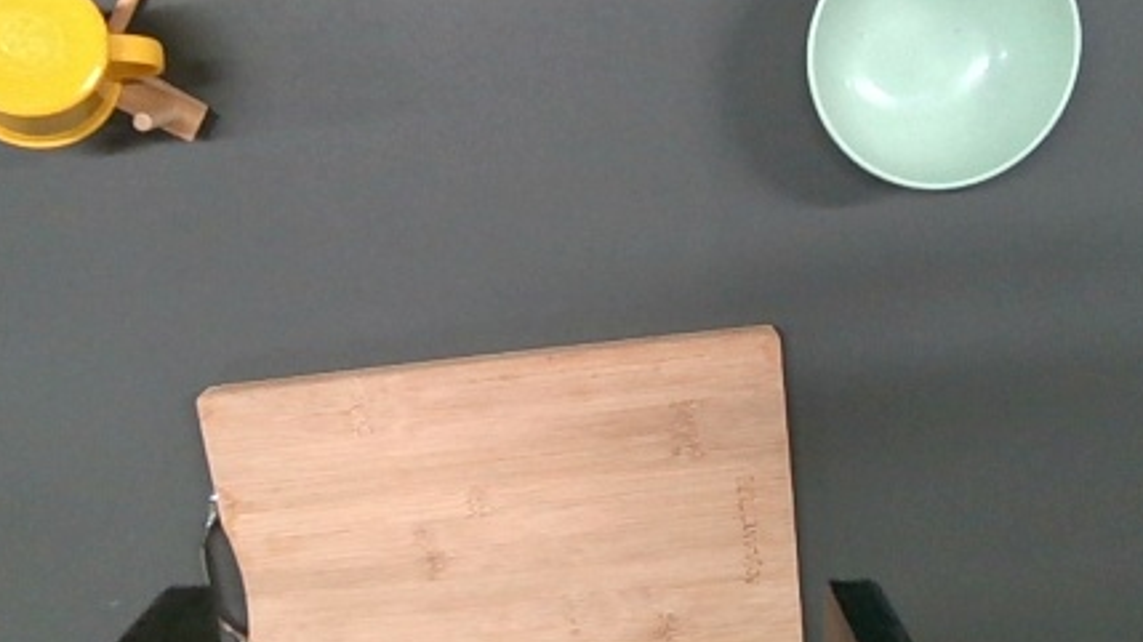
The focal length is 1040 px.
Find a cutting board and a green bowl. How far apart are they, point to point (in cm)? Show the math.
Cutting board: at (502, 536), depth ≈ 59.9 cm
Green bowl: at (947, 49), depth ≈ 54.4 cm
Difference in the image plane ≈ 36.3 cm
Depth difference = 59.9 - 54.4 = 5.5 cm
Straight-line distance = sqrt(difference in the image plane^2 + depth difference^2) = sqrt(36.3^2 + 5.5^2) = 36.7 cm
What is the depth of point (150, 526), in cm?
61.1
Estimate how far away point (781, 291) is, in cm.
58.3
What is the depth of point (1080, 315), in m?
0.59
